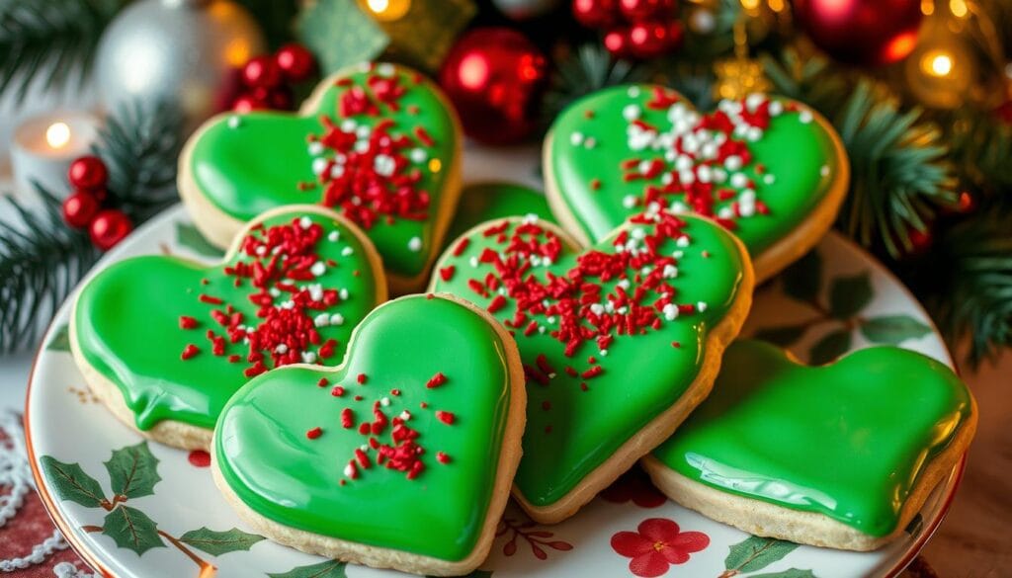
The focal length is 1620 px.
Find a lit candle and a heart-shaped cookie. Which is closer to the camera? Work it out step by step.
Lit candle: at (50, 149), depth ≈ 58.8 cm
Heart-shaped cookie: at (819, 444), depth ≈ 44.5 cm
Compare the depths: 44.5 < 58.8
Closer to the camera: heart-shaped cookie
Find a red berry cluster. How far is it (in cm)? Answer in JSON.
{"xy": [92, 204], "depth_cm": 54.6}
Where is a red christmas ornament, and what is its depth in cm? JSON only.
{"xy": [495, 84], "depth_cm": 56.0}
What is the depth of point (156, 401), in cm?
45.8
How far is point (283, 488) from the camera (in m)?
0.430
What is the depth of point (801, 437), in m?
0.447
